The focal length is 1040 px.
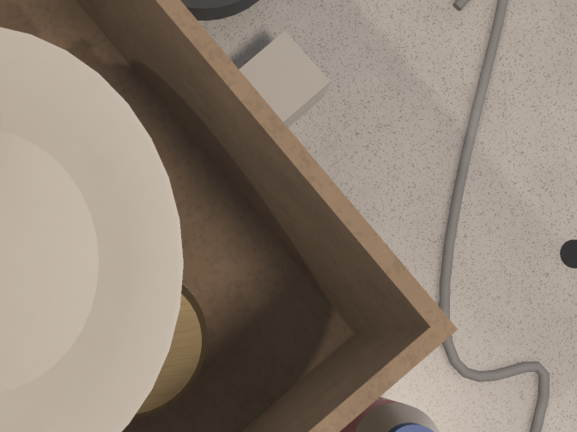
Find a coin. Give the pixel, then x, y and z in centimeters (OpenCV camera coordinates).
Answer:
(574, 254), at (17.9, 2.4, 65.3)

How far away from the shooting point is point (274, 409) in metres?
0.59

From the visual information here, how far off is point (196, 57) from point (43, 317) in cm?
16.7

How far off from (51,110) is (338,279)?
169mm

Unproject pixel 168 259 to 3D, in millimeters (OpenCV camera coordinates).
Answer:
(-57, 21, 490)

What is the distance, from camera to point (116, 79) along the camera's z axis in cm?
64.3

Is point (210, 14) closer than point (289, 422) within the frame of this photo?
No

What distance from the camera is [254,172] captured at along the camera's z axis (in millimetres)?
525

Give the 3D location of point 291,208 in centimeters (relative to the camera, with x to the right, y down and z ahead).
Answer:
(0.1, -0.4, 50.6)

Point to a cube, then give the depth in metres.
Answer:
(286, 78), 0.613 metres

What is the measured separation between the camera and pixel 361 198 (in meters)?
0.65

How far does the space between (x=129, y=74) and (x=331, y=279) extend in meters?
0.19

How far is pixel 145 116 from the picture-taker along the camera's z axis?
641 millimetres

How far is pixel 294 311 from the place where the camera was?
24.94 inches

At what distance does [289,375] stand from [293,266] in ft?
0.22

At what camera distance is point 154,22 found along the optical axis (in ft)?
1.53

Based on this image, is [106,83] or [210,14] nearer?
[106,83]

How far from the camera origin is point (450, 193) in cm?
65.4
